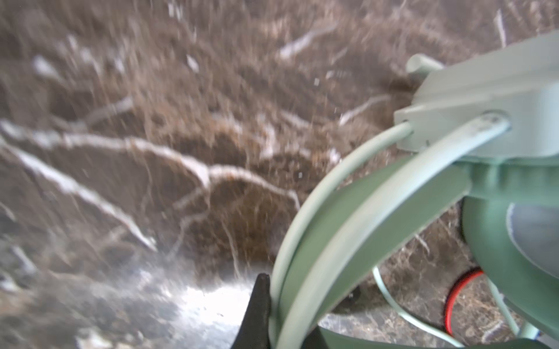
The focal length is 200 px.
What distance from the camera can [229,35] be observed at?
11.2 cm

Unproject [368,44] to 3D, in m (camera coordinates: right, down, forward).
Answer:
(0.060, -0.080, 0.129)

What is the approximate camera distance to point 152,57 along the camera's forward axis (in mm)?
105

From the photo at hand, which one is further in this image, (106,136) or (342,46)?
(342,46)

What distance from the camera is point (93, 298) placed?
0.340ft

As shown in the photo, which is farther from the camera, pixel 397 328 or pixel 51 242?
pixel 397 328

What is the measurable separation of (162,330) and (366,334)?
0.130 m

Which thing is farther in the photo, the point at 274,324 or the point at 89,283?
the point at 89,283

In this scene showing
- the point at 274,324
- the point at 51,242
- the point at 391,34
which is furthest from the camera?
the point at 391,34

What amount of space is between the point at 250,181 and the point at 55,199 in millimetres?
99

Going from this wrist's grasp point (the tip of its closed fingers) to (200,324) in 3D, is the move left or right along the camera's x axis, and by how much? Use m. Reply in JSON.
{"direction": "left", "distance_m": 0.044}

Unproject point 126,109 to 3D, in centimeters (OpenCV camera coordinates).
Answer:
(-8.0, -3.2, 10.4)

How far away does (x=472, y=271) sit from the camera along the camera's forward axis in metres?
0.151

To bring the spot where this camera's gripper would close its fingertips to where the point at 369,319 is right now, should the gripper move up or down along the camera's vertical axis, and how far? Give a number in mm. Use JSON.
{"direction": "down", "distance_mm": 42}

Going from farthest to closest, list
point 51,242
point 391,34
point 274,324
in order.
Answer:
point 391,34 → point 51,242 → point 274,324

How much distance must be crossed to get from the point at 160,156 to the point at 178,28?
2.62 inches

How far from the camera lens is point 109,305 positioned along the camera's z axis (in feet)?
0.345

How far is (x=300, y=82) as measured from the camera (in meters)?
0.121

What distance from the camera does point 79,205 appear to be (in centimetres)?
10.1

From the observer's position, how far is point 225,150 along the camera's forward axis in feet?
0.373

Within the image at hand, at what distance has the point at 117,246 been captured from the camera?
10.5 centimetres

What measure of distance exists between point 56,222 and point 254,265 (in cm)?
10.5

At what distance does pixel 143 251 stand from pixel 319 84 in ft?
0.450

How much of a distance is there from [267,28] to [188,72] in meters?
0.052

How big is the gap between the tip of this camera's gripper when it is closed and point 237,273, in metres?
0.033

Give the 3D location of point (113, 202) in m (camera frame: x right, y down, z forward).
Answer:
(-0.087, 0.014, 0.104)

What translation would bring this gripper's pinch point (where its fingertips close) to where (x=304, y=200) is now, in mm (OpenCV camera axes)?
(18, -35, 30)
